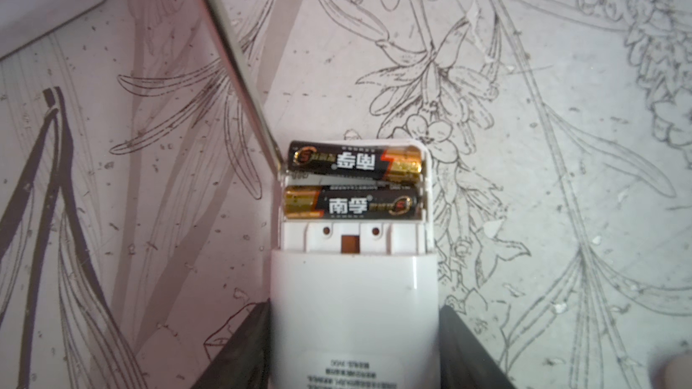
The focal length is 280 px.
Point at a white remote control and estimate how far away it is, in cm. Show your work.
Location: (354, 289)
Edge pixels: (270, 280), (437, 278)
Apparent size = sqrt((437 - 270)^2 + (280 - 278)^2) = 167 px
True size: about 5.2 cm
Depth = focal length * true size / apparent size = 280 * 5.2 / 167 = 8.7 cm
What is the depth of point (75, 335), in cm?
11.8
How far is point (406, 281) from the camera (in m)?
0.08
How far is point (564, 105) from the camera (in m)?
0.10
